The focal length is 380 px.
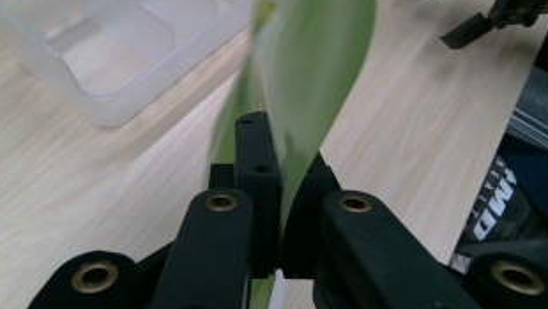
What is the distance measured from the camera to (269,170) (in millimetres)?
88

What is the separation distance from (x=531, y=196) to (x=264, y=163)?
0.375 metres

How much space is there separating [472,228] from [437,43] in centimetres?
21.2

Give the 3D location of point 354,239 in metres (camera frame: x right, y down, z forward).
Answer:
(0.014, 0.015, 0.068)

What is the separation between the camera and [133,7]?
302 mm

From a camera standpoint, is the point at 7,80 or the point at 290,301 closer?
the point at 290,301

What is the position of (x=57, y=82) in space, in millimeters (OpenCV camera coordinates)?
(-163, -55, 272)

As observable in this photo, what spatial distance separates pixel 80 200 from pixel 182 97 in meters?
0.123

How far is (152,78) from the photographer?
0.294 m

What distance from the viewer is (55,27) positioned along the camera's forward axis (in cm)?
33.8

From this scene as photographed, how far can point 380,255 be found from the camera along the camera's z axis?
0.064 metres

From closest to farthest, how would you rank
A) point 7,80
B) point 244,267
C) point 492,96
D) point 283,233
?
point 244,267
point 283,233
point 7,80
point 492,96

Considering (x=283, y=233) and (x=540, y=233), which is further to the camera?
(x=540, y=233)

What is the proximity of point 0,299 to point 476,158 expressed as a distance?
1.280 ft

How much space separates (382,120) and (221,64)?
161mm

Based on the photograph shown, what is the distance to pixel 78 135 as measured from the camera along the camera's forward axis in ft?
0.974

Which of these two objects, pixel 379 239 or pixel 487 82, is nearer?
pixel 379 239

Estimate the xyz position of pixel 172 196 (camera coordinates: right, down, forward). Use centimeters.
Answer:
(-7.7, 3.2, 28.6)

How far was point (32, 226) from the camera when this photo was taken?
25.4 cm

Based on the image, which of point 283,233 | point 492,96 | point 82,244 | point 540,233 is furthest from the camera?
point 492,96

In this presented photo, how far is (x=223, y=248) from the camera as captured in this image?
0.206ft

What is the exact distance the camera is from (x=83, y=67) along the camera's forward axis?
0.331m
